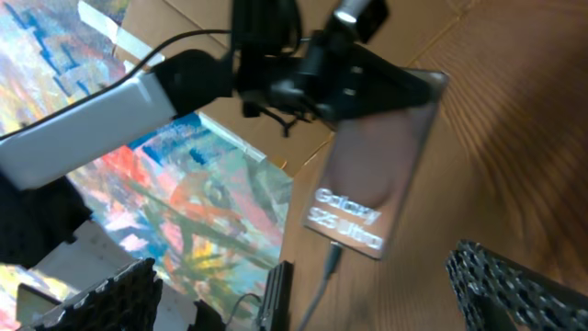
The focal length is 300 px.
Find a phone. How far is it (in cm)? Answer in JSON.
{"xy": [354, 206], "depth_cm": 24.1}
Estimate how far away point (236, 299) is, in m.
1.44
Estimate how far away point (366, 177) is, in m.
0.24
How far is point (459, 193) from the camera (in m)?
0.36
